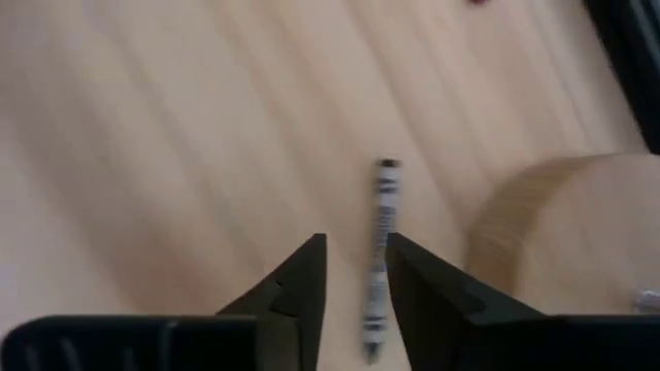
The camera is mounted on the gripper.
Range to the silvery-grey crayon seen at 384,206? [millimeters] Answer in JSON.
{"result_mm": 157}
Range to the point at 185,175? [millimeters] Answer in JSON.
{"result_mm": 137}
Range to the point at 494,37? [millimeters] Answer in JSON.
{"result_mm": 175}
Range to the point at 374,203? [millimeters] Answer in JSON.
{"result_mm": 156}
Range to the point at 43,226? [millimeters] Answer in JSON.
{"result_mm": 124}
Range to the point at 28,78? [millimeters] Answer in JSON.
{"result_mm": 124}
